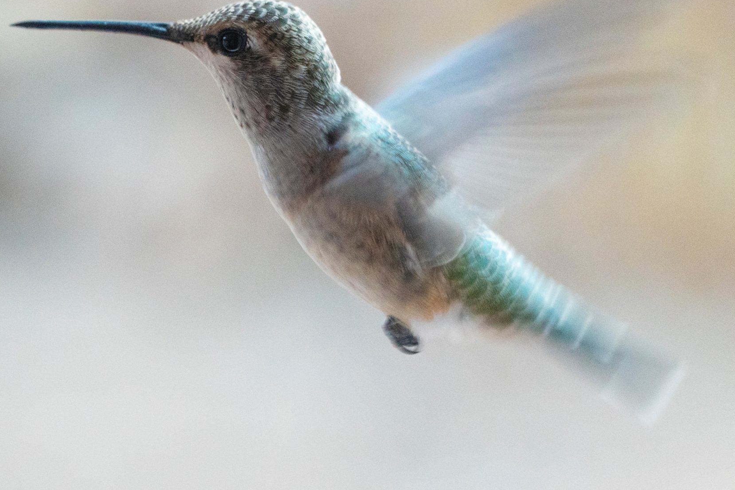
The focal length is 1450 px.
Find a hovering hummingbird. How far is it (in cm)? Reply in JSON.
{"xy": [446, 158], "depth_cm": 17.9}
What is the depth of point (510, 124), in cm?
17.4
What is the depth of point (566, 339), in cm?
19.9
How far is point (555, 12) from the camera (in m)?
0.164
